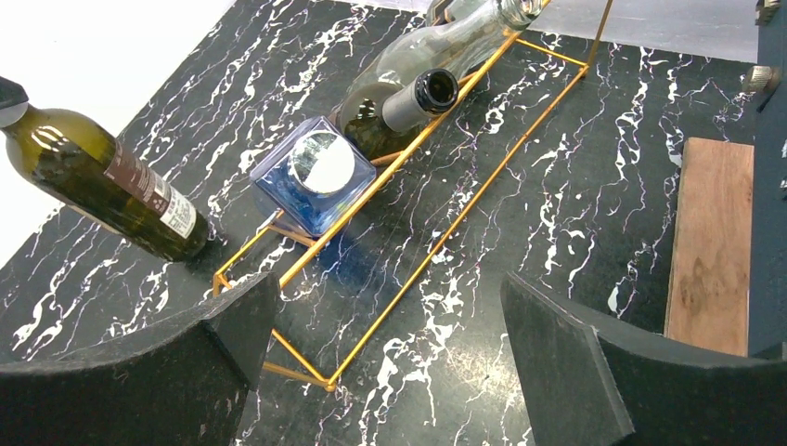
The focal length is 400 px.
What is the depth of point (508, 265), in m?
0.44
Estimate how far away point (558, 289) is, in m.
0.41
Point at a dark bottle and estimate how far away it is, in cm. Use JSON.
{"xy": [383, 125], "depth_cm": 32.5}
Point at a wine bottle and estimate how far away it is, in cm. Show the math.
Location: (67, 155)
Endpoints: (72, 208), (116, 139)
Size in the image = sqrt((116 - 72)^2 + (208 - 139)^2) = 82 px
Real size: about 7.5 cm
Depth = focal length * real size / size in the image = 400 * 7.5 / 82 = 36.6 cm
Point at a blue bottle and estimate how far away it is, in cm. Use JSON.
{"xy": [313, 176], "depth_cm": 22.0}
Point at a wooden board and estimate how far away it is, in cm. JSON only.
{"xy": [706, 322], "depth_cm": 36.3}
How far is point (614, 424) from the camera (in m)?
0.07
